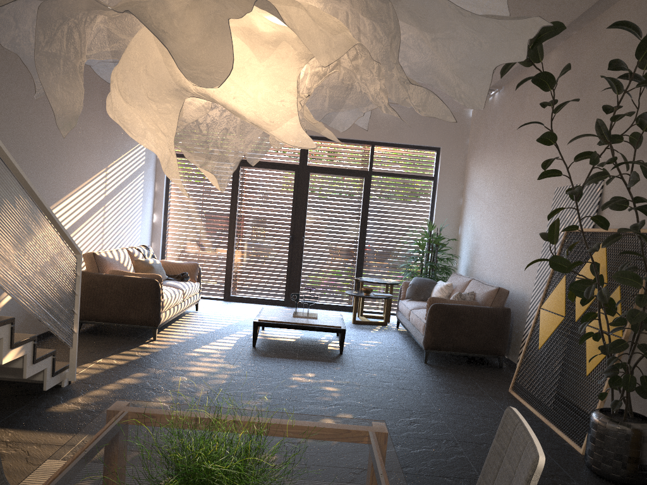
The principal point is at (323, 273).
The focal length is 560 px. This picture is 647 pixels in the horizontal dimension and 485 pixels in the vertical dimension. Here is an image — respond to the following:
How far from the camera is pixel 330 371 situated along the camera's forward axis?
5.52 meters

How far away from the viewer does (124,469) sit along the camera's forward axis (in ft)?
4.95

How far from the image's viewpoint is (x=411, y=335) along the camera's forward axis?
712 centimetres

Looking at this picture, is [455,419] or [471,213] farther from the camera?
[471,213]

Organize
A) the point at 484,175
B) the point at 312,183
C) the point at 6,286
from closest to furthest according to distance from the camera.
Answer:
the point at 6,286 < the point at 484,175 < the point at 312,183

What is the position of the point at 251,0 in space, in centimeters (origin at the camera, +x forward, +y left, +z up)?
(80, 10, 39)

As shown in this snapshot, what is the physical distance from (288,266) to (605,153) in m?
5.72

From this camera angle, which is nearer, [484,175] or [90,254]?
[90,254]

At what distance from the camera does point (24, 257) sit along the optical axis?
11.4 ft

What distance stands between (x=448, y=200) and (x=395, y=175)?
978mm

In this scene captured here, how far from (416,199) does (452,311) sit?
150 inches

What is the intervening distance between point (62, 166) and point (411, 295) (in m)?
4.71

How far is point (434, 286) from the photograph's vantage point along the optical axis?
26.1 ft

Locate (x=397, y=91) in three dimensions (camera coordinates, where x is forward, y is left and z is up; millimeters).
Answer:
(1130, -149, 368)

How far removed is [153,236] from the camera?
30.8 ft

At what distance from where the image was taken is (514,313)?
6561 millimetres

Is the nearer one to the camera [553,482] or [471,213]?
[553,482]

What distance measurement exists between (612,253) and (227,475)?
4.08 m

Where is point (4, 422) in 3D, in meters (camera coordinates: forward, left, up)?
(3.55, 2.03, -0.95)

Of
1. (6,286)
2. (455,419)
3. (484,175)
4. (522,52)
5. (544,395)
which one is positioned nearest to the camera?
(522,52)

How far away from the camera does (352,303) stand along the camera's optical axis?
379 inches

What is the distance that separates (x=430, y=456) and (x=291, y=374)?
1956mm

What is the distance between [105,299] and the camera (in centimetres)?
609
